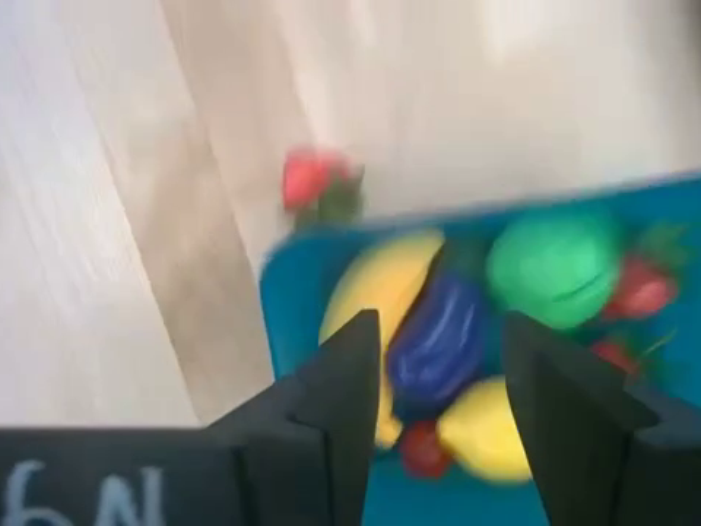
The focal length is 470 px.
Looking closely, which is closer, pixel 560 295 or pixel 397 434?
pixel 560 295

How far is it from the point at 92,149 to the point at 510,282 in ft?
0.663

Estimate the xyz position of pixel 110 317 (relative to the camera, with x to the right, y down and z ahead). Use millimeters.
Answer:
(-114, 26, 234)

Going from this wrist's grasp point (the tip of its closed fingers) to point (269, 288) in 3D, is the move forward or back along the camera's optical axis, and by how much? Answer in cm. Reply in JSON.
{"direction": "forward", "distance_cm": 5.9}

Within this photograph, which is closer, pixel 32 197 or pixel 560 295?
pixel 560 295

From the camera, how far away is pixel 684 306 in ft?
0.661

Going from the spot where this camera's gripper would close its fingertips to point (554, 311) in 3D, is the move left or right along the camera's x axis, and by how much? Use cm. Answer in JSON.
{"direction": "right", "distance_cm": 6.5}

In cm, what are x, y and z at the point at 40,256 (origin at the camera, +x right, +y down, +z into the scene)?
(-14.6, -0.3, 23.5)

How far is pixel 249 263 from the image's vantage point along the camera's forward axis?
0.761 ft

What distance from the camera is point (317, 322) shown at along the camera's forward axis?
0.610ft

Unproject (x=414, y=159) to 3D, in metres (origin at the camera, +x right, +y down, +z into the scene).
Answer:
(0.031, -0.050, 0.228)

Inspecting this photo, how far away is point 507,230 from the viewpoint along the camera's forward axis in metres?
0.192

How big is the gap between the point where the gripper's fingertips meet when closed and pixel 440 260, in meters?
0.098

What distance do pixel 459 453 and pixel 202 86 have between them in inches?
8.06

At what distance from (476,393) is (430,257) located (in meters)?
0.061

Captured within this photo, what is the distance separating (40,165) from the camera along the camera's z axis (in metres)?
0.234

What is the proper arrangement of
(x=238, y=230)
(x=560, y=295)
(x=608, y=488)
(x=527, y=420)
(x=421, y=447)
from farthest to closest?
(x=238, y=230), (x=421, y=447), (x=560, y=295), (x=527, y=420), (x=608, y=488)

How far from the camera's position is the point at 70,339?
0.771ft

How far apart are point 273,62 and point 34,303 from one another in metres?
0.162

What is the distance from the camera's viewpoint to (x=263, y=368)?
0.233m

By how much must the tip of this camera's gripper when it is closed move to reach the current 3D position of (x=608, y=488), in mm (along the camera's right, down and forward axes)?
(15, 12, -48)

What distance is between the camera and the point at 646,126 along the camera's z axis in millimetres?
223

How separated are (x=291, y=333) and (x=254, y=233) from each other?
73 mm

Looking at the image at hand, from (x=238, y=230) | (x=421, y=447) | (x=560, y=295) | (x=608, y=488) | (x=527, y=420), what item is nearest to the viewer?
(x=608, y=488)

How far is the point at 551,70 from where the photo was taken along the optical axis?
0.737 feet

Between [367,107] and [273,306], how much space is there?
11.4 centimetres
